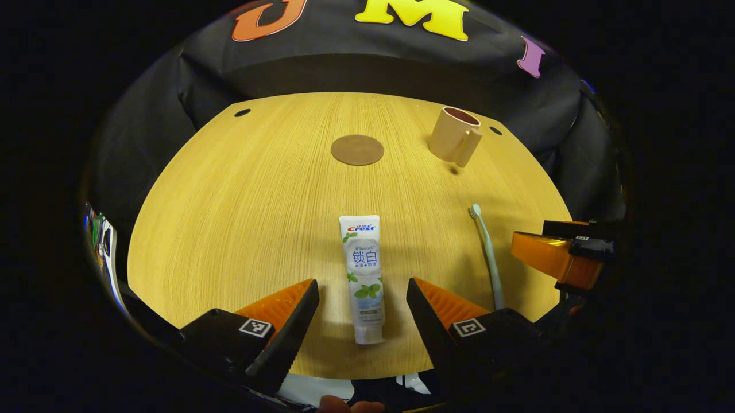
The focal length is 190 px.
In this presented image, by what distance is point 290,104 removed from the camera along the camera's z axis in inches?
16.04

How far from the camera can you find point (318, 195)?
0.795ft

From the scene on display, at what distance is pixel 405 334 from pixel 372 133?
37.8 cm

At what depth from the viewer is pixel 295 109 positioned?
38.9 cm

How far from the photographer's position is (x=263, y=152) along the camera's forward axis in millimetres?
285

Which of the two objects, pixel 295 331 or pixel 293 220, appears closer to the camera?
pixel 295 331

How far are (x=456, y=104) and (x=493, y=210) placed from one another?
1.670 feet

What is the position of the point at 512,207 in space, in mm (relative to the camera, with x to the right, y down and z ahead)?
(277, -6, 270)

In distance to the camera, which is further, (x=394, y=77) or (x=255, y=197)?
(x=394, y=77)

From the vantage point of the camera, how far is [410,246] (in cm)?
21.4

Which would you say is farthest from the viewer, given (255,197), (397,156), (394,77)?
(394,77)

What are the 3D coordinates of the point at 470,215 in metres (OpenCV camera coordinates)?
(0.159, 0.008, 0.250)

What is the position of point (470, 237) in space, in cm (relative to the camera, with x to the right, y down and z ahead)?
(14.7, 4.3, 22.8)

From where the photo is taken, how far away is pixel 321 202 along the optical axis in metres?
0.24

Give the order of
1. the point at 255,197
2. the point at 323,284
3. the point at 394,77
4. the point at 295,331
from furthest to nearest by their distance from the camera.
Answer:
1. the point at 394,77
2. the point at 255,197
3. the point at 323,284
4. the point at 295,331

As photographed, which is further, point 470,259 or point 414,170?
point 414,170

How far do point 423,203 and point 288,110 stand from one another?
0.42m

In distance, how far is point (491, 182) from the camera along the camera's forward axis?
300mm

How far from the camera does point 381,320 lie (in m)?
0.14

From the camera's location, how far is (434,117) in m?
0.42

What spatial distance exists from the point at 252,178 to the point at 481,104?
0.77 meters

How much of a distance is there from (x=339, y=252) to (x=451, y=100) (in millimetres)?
660

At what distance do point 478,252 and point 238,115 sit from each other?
2.239ft
